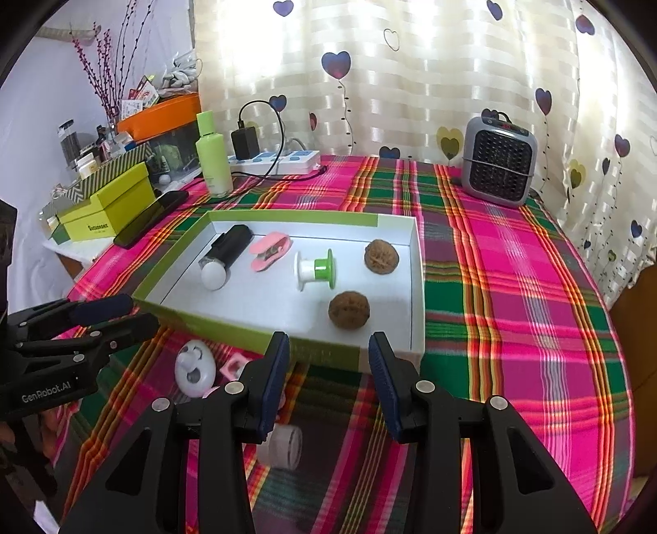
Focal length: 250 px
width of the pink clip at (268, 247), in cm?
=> about 3 centimeters
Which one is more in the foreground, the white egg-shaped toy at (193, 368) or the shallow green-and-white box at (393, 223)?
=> the white egg-shaped toy
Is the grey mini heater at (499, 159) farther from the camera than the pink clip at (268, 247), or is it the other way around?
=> the grey mini heater
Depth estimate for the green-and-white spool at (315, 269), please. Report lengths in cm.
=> about 21 centimeters
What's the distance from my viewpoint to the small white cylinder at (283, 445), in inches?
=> about 4 inches
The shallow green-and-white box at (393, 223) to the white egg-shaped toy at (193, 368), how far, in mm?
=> about 216 millimeters
